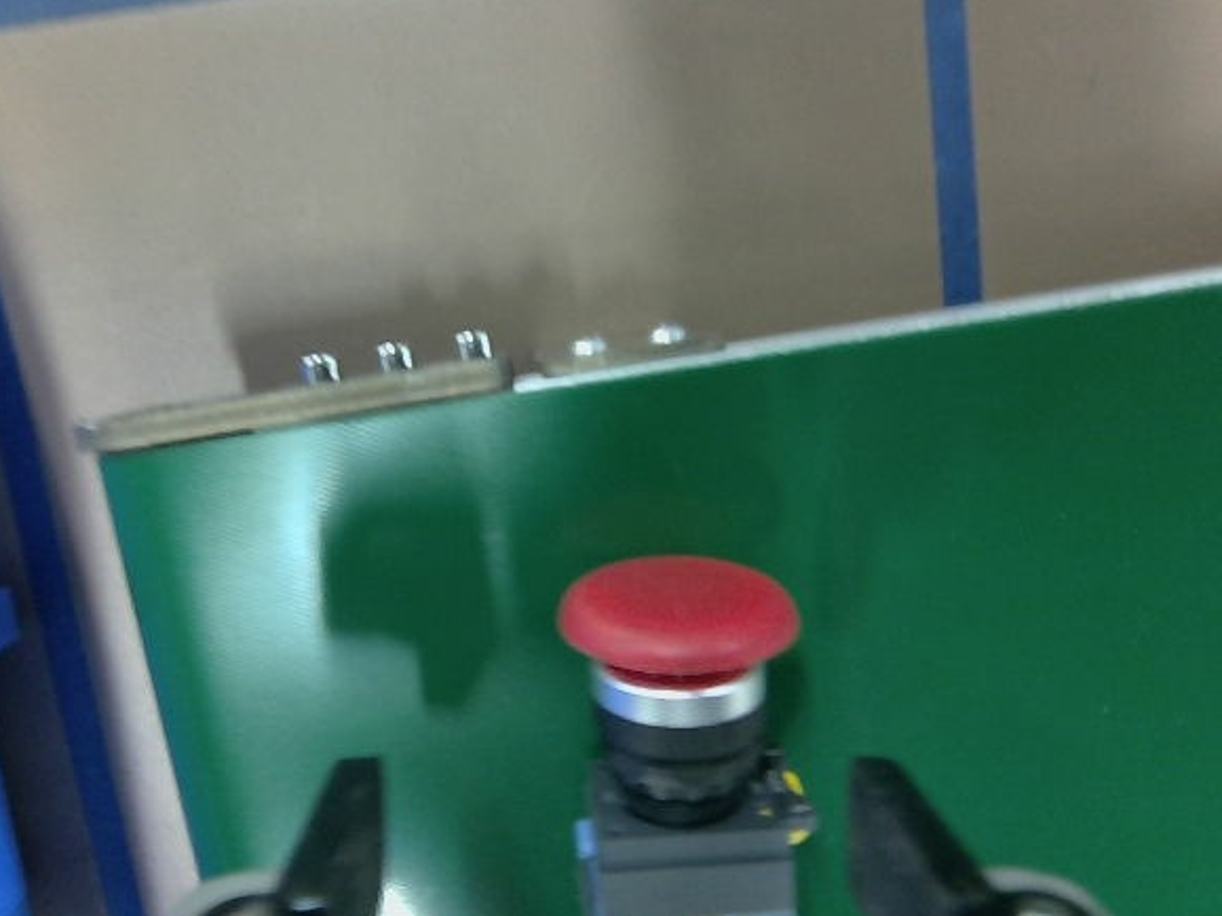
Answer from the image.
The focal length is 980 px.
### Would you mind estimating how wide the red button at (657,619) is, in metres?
Roughly 0.023 m

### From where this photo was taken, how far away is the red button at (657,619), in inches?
Roughly 7.0 in

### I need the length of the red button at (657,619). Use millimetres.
Roughly 45 mm

